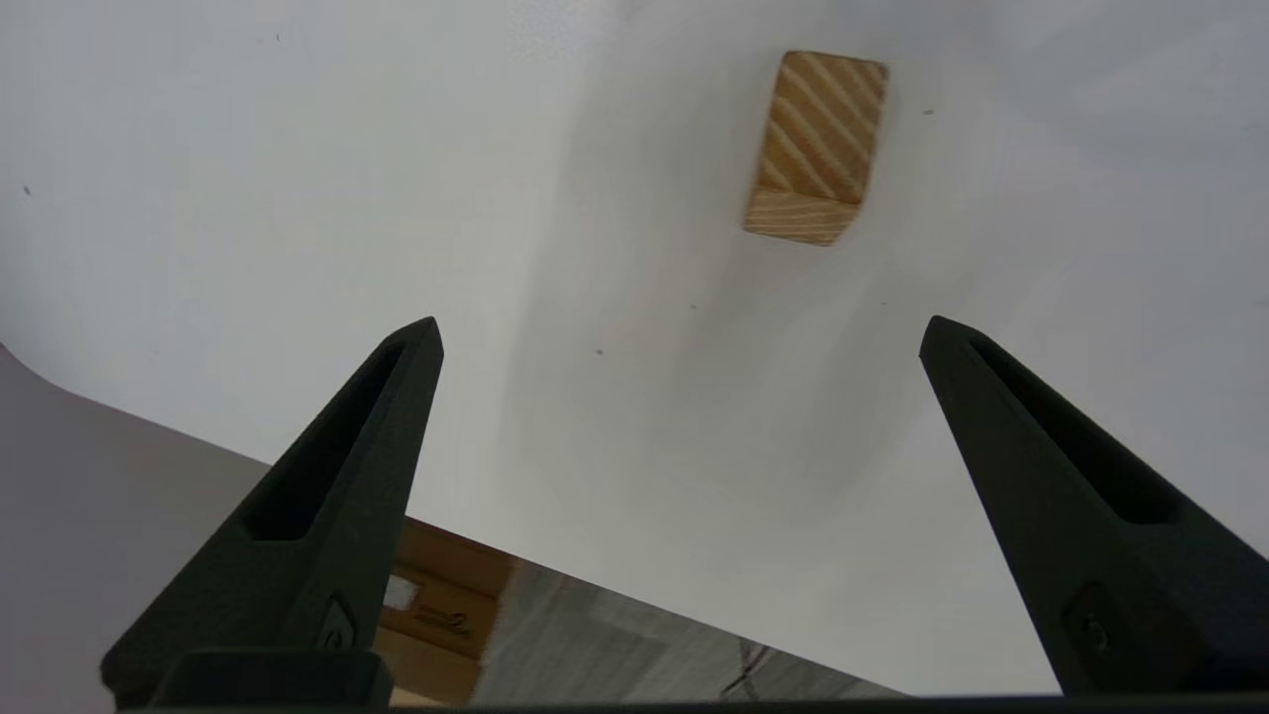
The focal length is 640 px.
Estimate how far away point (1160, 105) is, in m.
0.143
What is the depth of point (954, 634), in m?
0.279
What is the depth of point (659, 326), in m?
0.209
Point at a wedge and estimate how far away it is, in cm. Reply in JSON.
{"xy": [816, 149], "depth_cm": 14.9}
